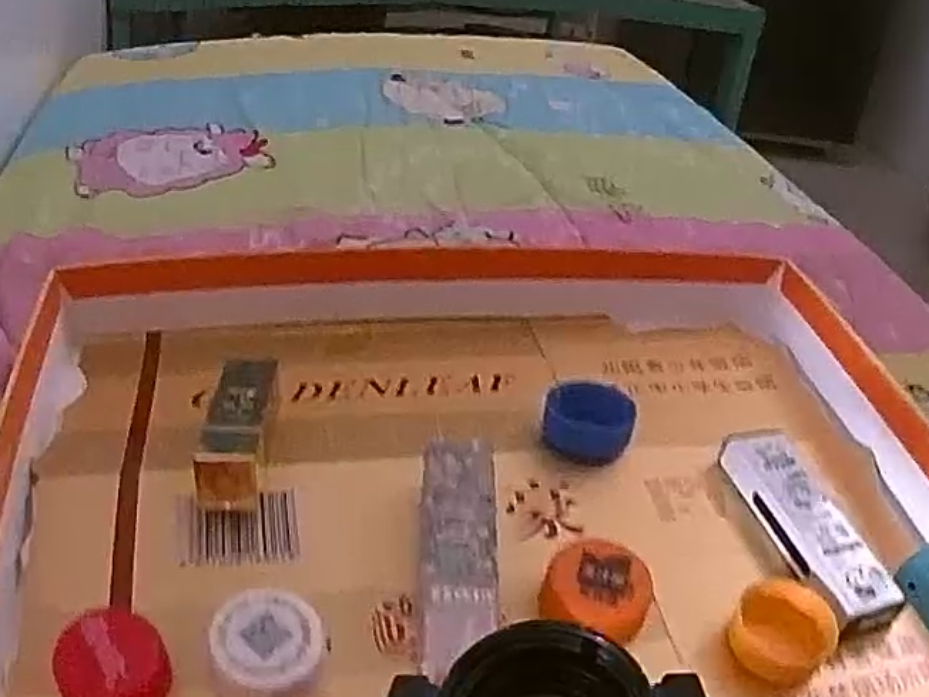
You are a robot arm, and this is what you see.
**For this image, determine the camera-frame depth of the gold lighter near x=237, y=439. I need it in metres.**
0.23

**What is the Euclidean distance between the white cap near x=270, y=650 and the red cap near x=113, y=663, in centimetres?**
4

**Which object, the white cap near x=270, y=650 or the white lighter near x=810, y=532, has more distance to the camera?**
white lighter

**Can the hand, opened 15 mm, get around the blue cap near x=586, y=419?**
nope

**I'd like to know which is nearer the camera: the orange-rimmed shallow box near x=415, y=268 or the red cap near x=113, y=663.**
red cap

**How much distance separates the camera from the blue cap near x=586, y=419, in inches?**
11

